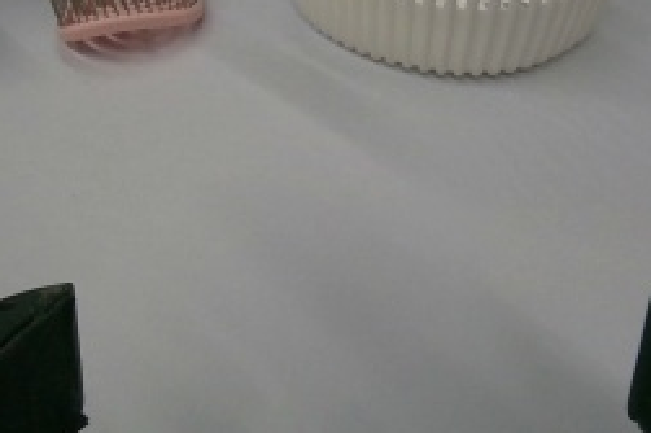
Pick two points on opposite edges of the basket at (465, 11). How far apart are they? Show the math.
Actual span ≈ 12.4 cm
Edge pixels: (302, 11), (597, 11)
Apparent span = 597 − 302 = 295 px
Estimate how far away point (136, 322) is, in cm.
17.0
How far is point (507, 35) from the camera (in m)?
0.215
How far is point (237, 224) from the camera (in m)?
0.192
